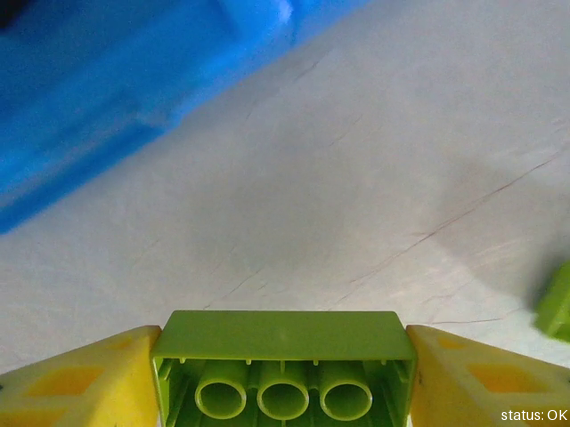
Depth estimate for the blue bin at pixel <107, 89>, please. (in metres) 0.076m.
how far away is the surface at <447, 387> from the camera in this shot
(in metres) 0.071m.
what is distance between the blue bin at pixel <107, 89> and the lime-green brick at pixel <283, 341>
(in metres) 0.071m.
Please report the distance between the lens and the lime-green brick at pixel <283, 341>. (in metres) 0.085m.
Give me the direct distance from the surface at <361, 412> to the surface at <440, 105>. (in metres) 0.107m.
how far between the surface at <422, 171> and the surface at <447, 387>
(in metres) 0.085m.
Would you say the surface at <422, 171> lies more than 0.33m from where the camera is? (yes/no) No.
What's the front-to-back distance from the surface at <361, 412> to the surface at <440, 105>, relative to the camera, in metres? 0.041m.
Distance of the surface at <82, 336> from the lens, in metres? 0.152m.
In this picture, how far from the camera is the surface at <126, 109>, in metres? 0.078m.
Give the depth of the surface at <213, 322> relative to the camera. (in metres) 0.092m.
